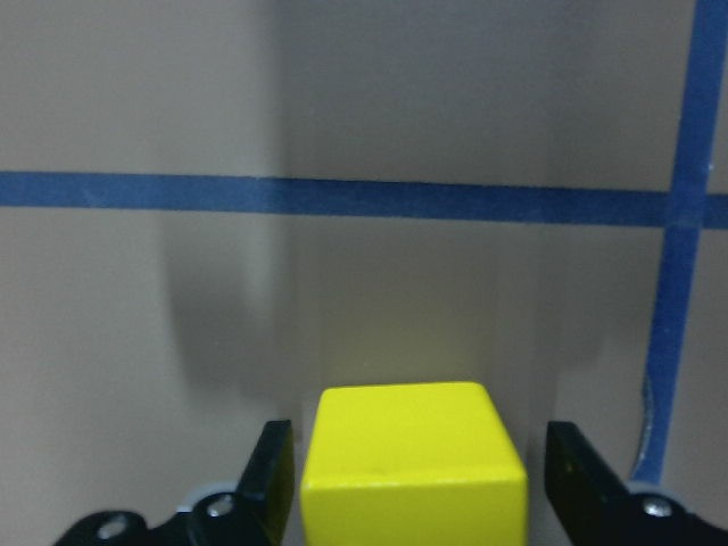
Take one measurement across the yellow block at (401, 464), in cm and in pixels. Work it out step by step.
Real size: about 5.0 cm
Opposite edges: (306, 464), (521, 464)
Size in pixels = 521 - 306 = 215 px
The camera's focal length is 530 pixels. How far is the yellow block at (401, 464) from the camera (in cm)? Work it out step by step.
Depth = focal length * real size / size in pixels = 530 * 5.0 / 215 = 12.3 cm
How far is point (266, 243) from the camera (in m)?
0.159
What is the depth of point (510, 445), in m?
0.129
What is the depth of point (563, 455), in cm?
13.0
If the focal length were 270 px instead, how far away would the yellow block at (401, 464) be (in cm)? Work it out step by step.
Depth = focal length * real size / size in pixels = 270 * 5.0 / 215 = 6.3 cm
